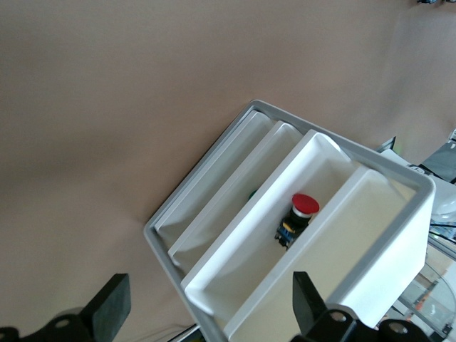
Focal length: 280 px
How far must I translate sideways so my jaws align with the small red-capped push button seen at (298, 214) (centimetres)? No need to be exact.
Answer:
Right 10 cm
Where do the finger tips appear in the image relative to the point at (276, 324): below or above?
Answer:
Above
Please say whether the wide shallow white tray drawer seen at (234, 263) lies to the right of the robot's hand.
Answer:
Yes
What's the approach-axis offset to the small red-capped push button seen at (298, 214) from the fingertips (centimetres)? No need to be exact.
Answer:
Approximately 21 cm
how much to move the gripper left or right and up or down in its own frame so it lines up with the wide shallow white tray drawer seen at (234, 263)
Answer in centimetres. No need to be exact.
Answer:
Right 2 cm, down 8 cm
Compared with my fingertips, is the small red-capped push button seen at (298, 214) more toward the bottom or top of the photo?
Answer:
Top
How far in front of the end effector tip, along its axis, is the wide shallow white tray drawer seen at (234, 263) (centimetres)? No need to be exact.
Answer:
Approximately 21 cm
